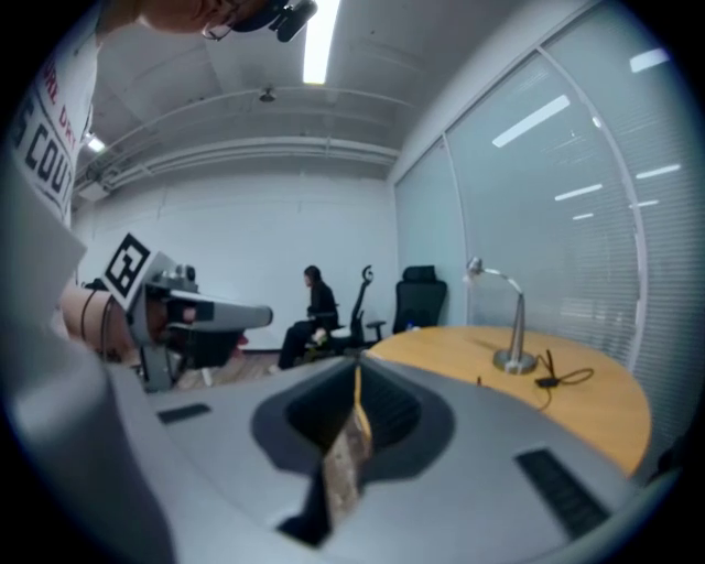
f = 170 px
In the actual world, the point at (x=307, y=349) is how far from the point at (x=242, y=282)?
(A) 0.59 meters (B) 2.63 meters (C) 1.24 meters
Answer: C
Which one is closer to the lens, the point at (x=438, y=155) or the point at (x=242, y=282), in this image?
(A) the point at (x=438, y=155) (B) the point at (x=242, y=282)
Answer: A
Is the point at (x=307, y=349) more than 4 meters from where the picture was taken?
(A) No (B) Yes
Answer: A
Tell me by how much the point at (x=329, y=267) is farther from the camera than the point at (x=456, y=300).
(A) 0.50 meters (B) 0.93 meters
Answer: B
